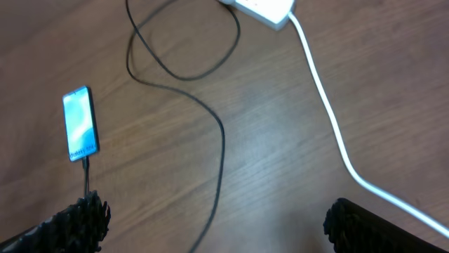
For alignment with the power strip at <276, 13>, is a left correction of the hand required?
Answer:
no
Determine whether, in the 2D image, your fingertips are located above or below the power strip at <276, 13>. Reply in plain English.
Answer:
In the 2D image, the fingertips are below the power strip at <276, 13>.
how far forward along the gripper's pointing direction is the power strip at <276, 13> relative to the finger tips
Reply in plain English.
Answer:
Estimated 38.0 centimetres.
